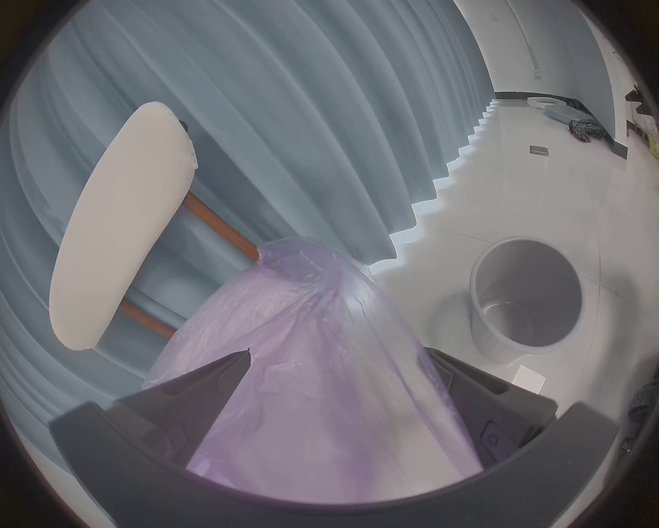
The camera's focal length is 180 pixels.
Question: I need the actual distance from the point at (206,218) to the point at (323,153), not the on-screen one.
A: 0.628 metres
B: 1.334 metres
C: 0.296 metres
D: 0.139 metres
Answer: C

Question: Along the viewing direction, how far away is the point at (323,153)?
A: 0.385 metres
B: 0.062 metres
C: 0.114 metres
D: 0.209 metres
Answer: A

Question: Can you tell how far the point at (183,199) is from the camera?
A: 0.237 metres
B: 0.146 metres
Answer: A

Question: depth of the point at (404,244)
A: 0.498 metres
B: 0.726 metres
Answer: B

